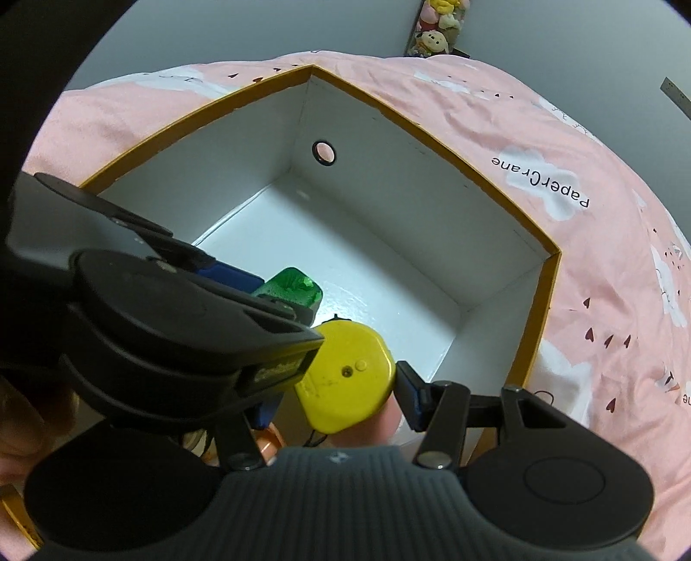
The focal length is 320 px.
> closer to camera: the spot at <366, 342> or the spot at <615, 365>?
spot at <366, 342>
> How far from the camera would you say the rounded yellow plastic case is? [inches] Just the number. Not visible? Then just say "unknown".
5.1
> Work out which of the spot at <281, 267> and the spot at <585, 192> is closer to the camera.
spot at <281, 267>
